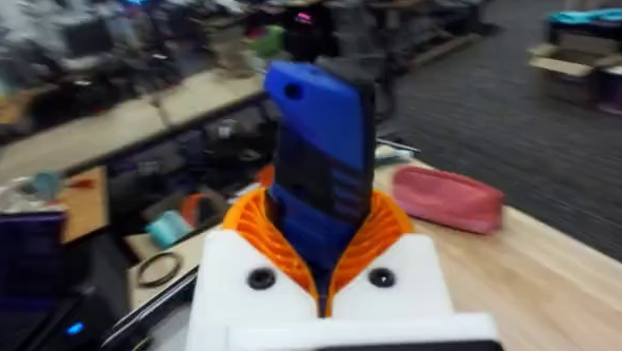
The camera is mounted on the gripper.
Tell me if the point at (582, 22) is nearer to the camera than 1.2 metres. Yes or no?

No

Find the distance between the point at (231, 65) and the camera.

~3.01 metres

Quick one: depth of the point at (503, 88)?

~3.33 metres

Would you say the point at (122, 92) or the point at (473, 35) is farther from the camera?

The point at (473, 35)

